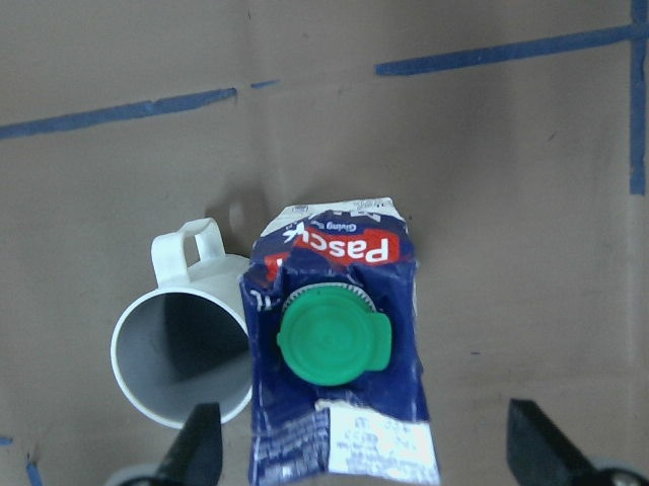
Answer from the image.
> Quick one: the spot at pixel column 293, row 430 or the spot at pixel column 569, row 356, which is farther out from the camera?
Ranking the spot at pixel column 569, row 356 and the spot at pixel column 293, row 430 by depth, the farther comes out as the spot at pixel column 569, row 356.
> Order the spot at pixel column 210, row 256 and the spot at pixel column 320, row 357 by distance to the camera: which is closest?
From the camera's viewpoint, the closer of the spot at pixel column 210, row 256 and the spot at pixel column 320, row 357 is the spot at pixel column 320, row 357.
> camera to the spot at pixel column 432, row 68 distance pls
The photo places the spot at pixel column 432, row 68 at a depth of 30.8cm.
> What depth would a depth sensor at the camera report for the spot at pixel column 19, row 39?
In camera coordinates, the spot at pixel column 19, row 39 has a depth of 31.5cm.
